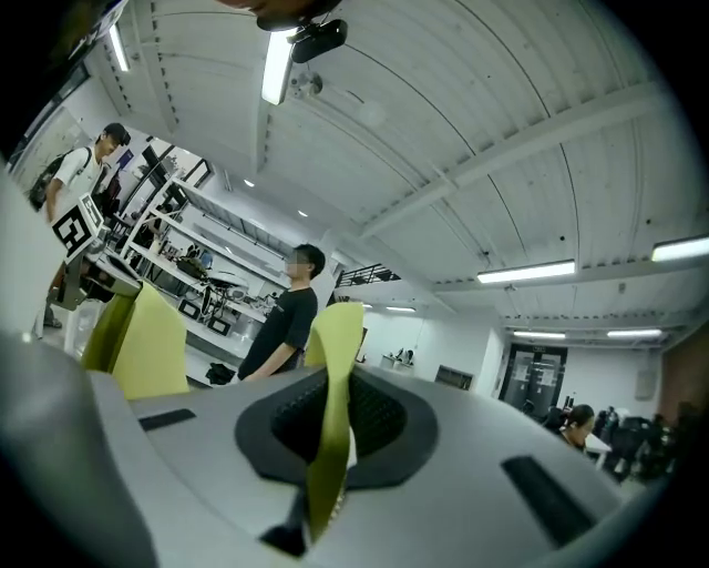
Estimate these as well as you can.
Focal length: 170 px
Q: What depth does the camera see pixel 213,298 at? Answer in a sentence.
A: The distance between the lens and pixel 213,298 is 131.7 cm.
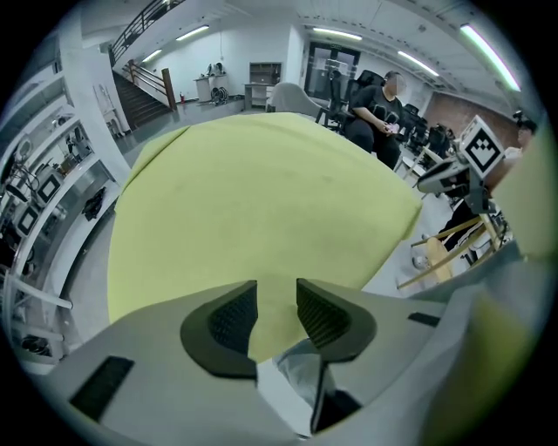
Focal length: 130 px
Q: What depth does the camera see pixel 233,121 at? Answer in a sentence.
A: The distance between the lens and pixel 233,121 is 38.6 cm.
